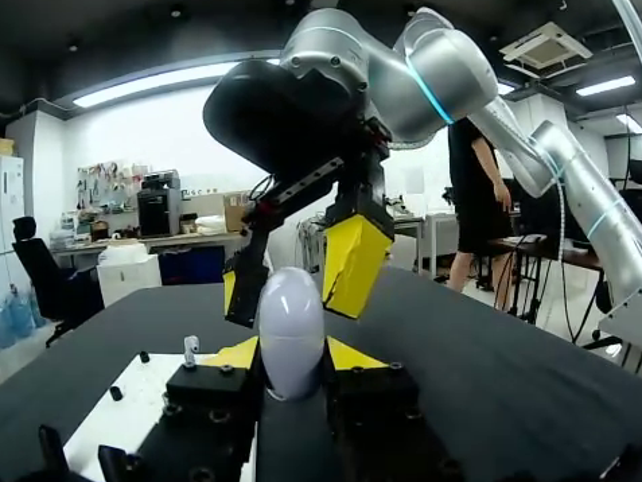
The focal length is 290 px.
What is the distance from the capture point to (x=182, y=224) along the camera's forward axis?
2622 mm

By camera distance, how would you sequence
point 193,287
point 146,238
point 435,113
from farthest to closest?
point 146,238 → point 193,287 → point 435,113

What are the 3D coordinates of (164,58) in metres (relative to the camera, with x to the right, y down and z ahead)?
(-1.685, -2.026, 2.310)

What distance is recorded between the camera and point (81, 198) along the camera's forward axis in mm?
2637

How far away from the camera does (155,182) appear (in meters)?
2.436

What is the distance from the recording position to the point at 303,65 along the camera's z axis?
0.209 meters

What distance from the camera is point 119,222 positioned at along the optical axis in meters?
2.727

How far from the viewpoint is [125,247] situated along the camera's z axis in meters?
1.866

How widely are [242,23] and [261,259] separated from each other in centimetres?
339.4

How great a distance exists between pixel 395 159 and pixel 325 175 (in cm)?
326.7

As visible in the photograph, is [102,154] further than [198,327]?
Yes

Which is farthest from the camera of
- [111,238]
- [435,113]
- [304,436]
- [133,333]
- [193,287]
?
[111,238]

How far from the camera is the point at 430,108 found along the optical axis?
0.270 metres

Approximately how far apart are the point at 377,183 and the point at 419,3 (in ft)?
11.998

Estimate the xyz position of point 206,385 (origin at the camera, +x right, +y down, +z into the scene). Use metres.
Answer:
(-0.034, 0.045, 0.075)

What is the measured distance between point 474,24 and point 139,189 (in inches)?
183.99

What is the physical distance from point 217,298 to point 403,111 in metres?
0.476

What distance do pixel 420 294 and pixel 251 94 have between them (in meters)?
0.447

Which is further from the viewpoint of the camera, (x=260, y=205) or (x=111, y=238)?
(x=111, y=238)

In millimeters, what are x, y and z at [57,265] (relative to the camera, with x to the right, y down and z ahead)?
(-1830, 195, 1340)

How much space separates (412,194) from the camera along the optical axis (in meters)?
2.697

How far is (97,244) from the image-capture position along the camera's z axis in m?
2.321

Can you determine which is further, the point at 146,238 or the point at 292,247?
the point at 292,247
